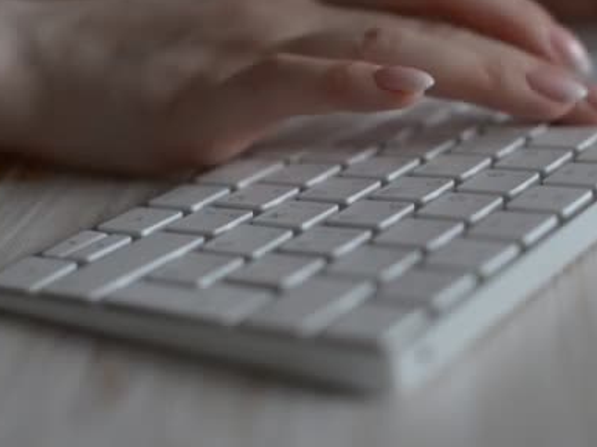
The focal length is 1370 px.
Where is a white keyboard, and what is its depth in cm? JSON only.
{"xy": [388, 225], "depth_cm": 34.4}
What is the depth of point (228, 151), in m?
0.413
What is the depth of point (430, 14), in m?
0.455
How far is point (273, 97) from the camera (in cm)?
40.2
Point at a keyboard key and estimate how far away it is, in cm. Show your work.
Position in the image: (191, 301)
Opposite edges: (109, 297), (269, 300)
Size in pixels = sqrt((269 - 109)^2 + (300 - 297)^2) = 160 px
Physical size: about 3.7 cm
Depth = focal length * physical size / size in pixels = 1370 * 3.7 / 160 = 31.7 cm
